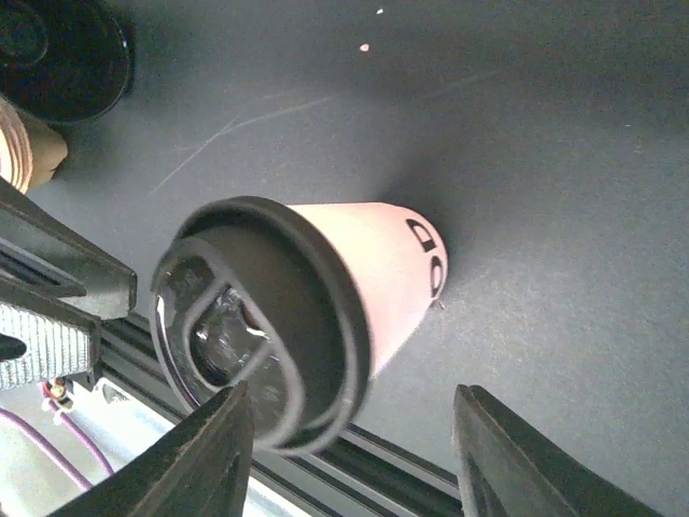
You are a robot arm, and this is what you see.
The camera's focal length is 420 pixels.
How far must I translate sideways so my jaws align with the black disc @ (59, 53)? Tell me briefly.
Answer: About 0.229 m to the left.
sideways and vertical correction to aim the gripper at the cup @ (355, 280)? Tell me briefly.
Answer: About 0.001 m to the right and 0.010 m up.
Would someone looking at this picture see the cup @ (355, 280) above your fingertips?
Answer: Yes.
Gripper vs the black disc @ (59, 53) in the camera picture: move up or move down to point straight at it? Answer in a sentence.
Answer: Shift up, then it points at the black disc @ (59, 53).
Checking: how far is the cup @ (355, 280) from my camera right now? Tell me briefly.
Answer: Around 0.128 m.
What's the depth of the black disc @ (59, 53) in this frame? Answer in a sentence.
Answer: That's 0.327 m.
